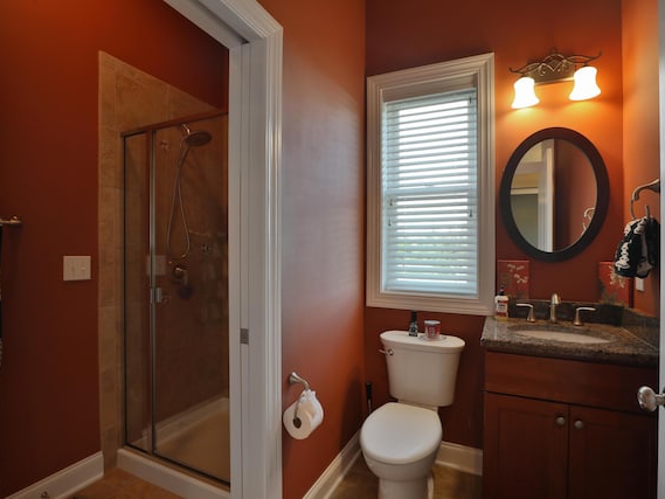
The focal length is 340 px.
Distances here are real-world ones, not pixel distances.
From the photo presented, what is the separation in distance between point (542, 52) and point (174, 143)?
2239mm

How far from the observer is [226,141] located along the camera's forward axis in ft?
6.62

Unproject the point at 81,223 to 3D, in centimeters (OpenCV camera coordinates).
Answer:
(-133, -14, 186)

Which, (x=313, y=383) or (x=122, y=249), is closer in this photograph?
(x=313, y=383)

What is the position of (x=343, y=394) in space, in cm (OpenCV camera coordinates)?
(7, 84, 196)

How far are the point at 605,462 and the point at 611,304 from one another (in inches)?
30.9

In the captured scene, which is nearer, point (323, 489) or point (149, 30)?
point (323, 489)

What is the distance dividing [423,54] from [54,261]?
2392 mm

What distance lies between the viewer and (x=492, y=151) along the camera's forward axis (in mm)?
1942

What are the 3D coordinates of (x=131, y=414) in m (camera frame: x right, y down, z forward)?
(-1.20, 0.99, 2.09)

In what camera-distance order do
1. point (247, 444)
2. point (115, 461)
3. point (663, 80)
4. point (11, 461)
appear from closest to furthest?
point (663, 80)
point (247, 444)
point (11, 461)
point (115, 461)

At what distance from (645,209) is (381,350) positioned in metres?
1.53

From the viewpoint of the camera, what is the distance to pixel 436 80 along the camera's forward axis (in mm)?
2069

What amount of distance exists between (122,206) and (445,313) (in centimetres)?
206

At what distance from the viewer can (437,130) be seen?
2121 millimetres

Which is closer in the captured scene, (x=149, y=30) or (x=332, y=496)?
(x=332, y=496)

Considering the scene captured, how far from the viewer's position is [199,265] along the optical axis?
7.24 ft

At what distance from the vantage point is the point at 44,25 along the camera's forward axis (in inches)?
66.6

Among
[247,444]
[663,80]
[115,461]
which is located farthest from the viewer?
[115,461]

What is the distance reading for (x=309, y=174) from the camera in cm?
162

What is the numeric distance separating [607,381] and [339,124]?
173 cm

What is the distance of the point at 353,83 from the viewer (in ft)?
6.89

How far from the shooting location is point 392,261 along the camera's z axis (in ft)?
7.40
